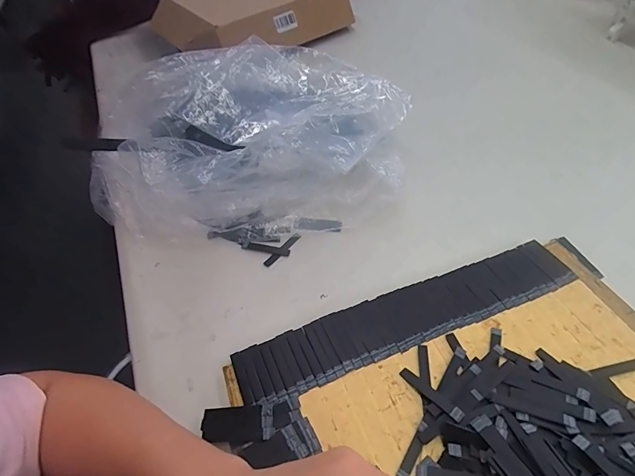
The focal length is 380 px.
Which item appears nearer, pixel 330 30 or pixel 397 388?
pixel 397 388

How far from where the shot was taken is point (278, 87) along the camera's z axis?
1.975 feet

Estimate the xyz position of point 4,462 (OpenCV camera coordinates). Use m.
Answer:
(-0.214, 0.154, 0.259)

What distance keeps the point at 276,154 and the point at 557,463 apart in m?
0.37

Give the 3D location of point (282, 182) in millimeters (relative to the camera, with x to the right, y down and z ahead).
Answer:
(-42, -67, 457)

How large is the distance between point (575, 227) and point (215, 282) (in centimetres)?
43.1

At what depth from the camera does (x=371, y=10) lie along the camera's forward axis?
908 millimetres

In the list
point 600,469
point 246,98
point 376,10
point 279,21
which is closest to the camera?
point 600,469

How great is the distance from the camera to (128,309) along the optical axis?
1.390ft

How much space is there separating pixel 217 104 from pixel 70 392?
409mm

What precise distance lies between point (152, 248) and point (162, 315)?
10.4cm

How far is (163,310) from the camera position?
16.34 inches

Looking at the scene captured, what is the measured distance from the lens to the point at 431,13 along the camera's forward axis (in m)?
0.90

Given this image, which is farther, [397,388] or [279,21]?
[279,21]

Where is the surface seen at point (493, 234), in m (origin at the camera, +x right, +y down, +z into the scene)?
(0.211, -0.005, 0.452)

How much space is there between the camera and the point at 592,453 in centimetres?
27.1

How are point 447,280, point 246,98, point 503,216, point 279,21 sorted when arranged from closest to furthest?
1. point 447,280
2. point 503,216
3. point 246,98
4. point 279,21

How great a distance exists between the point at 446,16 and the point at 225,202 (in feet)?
2.54

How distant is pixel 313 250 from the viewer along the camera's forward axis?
45.3 centimetres

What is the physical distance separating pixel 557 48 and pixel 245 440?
89.3 cm

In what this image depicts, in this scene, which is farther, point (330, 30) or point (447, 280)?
point (330, 30)

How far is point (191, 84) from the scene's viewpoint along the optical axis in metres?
0.56

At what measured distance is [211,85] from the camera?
0.56 m
